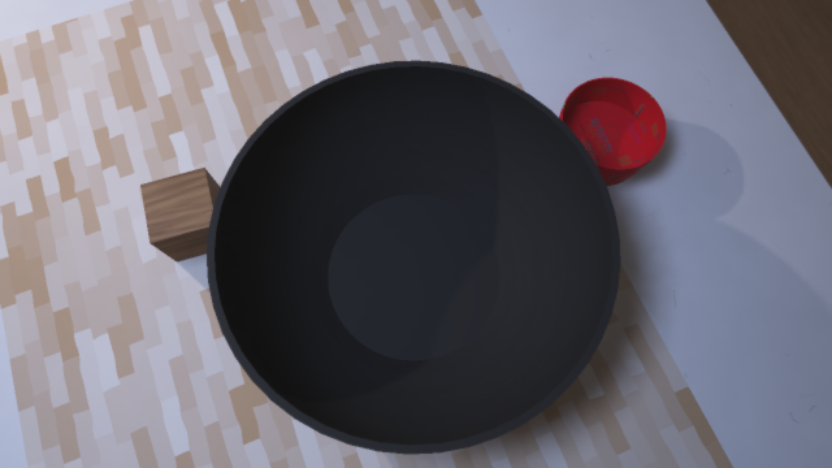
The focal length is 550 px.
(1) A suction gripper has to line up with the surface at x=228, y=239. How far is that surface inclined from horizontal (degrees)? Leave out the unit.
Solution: 79
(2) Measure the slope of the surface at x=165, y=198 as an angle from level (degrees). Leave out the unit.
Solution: 0
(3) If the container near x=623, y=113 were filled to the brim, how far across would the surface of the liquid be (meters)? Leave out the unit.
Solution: 0.067
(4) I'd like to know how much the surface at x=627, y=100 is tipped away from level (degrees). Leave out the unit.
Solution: 84
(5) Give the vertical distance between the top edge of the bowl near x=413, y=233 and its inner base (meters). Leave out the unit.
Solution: 0.078
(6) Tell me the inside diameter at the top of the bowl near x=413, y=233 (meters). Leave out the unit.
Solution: 0.204
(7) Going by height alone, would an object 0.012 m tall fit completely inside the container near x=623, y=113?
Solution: Yes.
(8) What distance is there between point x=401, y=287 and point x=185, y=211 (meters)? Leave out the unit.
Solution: 0.140
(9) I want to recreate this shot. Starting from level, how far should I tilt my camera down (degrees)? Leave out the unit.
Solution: 71
